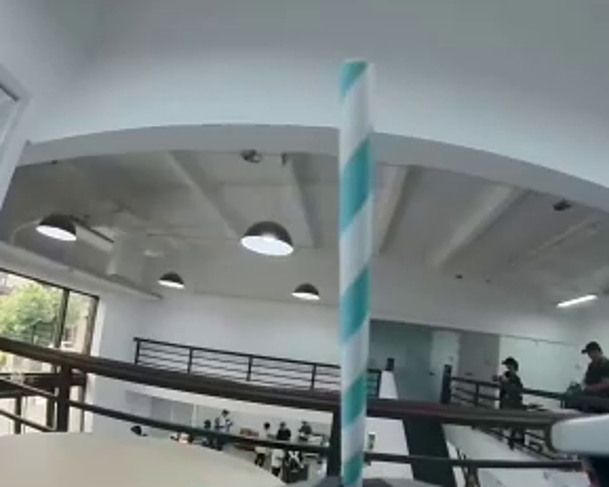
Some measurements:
does the spot at column 319, row 150 sit closer to the lens than the spot at column 597, row 310 does
Answer in JSON.
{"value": true}
Hey, which is nearer the camera, the spot at column 112, row 106 or the spot at column 466, row 235? Answer in JSON.
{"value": "spot at column 112, row 106"}
what is the distance from camera to the spot at column 555, row 258 minus the distance to the spot at column 422, row 140
In meters, please. Answer in JSON.
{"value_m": 3.39}
distance from camera to the spot at column 156, row 222, in meters? Answer in JSON.
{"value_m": 5.94}
I need the actual distance from the spot at column 466, row 235 to the spot at column 555, row 258, not the on-screen one. In meters, please. Answer in JSON.
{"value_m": 1.85}
how far between the spot at column 597, row 310 and the spot at column 319, row 150
In meters, please. Answer in JSON.
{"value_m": 7.52}
